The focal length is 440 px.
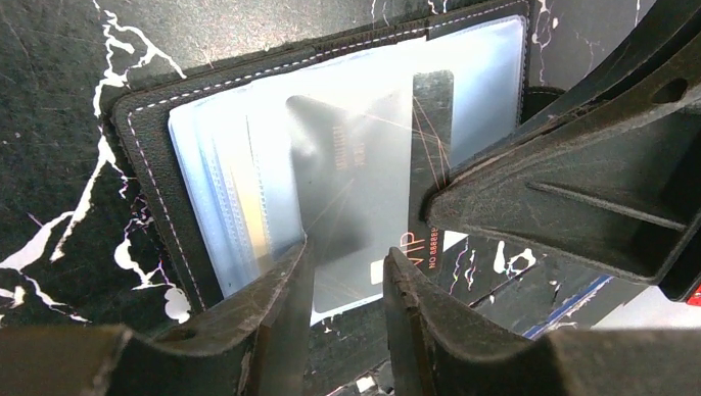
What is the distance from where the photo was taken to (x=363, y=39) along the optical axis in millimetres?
140

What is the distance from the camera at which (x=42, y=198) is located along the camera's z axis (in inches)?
4.37

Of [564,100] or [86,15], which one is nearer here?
[86,15]

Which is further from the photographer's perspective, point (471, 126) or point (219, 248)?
point (471, 126)

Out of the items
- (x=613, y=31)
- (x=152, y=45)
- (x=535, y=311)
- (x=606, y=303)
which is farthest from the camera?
(x=606, y=303)

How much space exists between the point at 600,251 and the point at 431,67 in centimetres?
8.8

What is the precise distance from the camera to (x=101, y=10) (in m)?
0.102

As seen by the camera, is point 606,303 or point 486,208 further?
point 606,303

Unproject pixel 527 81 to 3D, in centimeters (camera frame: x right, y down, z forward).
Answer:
(7.6, -5.0, 18.7)

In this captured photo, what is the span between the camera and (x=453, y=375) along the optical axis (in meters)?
0.051

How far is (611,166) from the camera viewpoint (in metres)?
0.142

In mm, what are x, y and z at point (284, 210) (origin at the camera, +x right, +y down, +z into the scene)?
(-21, 4, 140)

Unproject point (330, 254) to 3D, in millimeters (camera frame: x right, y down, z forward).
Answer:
(-7, 20, 157)

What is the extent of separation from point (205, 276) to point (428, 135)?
9.1 centimetres

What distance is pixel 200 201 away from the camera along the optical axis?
125mm

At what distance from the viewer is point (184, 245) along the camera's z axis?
5.10 inches

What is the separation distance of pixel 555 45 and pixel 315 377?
0.186 metres

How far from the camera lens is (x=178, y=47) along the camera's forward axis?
114 millimetres

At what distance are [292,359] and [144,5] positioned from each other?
0.306 feet

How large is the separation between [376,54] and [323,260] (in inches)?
2.84

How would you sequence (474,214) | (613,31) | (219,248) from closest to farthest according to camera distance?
1. (219,248)
2. (474,214)
3. (613,31)

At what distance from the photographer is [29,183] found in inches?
4.25
